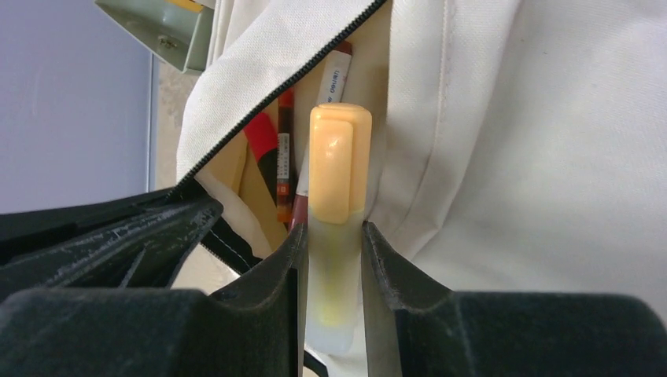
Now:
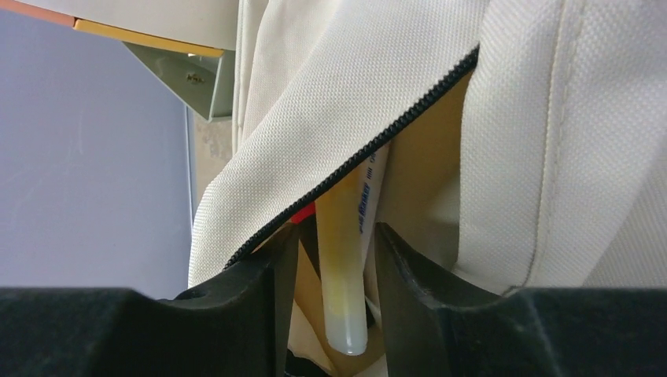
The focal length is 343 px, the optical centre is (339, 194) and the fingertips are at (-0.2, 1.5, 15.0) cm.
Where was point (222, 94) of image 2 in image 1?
[198, 47]
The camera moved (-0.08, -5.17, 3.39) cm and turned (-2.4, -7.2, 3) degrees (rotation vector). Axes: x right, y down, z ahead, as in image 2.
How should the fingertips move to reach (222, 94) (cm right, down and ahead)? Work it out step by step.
Same point in image 1: (198, 47)
Lens distortion: small
Corrected for the turn = (198, 47) rotated by (2.4, 7.2, -3) degrees = (237, 43)
Shift in y = 43 − 94 = -51 px
Pixels from centre = 43 − 194 = -151 px
Depth = (focal length × move down − pixels from centre × move ahead) / shift = (343 × (-5.17) − (-151) × 3.39) / (-51) = (-1773.31 − (-511.89)) / (-51) = -1261.42 / (-51) = 24.7 cm
Right of the camera = (x − centre x) × depth / focal length = (222 − 339) × 24.7 / 343 = -8.4 cm
Down from the camera = (y − centre y) × depth / focal length = (94 − 194) × 24.7 / 343 = -7.2 cm
Offset = (right, down, depth) − fingertips = (-8.4, -7.2, 24.7) − (-0.2, 1.5, 15.0) = (-8.2, -8.7, 9.7) cm
Between the fingers? no
